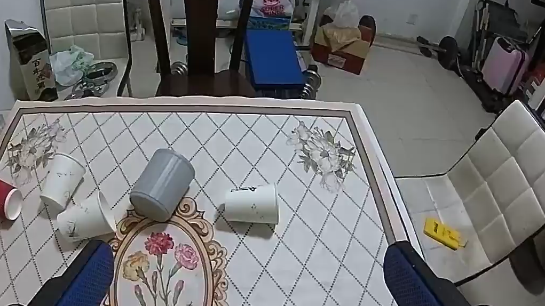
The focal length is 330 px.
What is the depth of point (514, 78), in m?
2.00
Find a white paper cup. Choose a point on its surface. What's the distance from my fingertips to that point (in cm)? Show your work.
Where the fingertips would meet: at (250, 240), depth ≈ 12.9 cm
White paper cup: at (249, 204), depth ≈ 53.1 cm
Forward = object depth - fingertip depth = 53.1 - 12.9 = 40.2 cm
Right of the fingertips ≈ 0.1 cm
Down from the fingertips ≈ 5.3 cm
Distance = √(forward² + right² + down²) = √(40.2² + 0.1² + 5.3²) = 40.5 cm
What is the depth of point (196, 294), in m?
0.47
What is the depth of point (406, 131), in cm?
189.3
